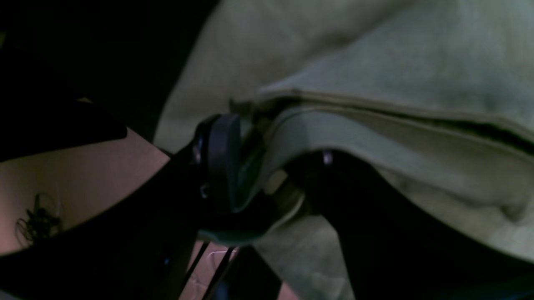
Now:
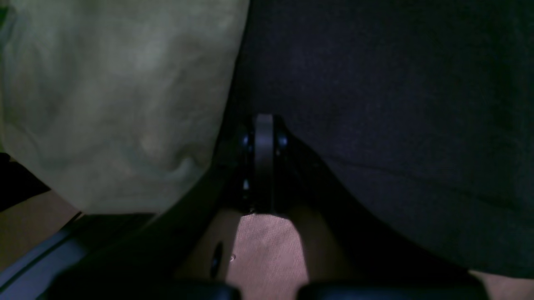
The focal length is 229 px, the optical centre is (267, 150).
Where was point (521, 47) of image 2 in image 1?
out of view
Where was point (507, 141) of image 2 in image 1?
out of view
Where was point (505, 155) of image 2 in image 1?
out of view
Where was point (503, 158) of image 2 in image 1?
out of view
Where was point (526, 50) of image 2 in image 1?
out of view
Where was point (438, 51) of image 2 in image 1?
out of view
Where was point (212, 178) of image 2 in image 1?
on the gripper
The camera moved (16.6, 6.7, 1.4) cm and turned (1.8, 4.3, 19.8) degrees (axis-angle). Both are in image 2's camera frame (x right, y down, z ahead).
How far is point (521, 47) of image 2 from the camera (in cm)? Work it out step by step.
In image 1: out of view, so can't triangulate
Depth by eye ≈ 12.7 cm
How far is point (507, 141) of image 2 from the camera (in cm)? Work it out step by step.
In image 1: out of view, so can't triangulate
Depth by eye ≈ 14.3 cm
